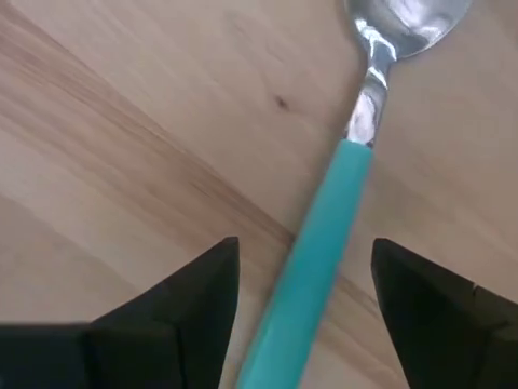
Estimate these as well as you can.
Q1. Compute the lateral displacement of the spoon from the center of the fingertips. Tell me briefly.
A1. Probably 2.9cm to the right.

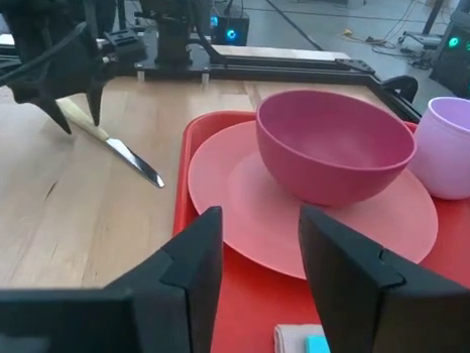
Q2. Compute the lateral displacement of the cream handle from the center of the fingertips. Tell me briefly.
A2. Probably 21.2cm to the left.

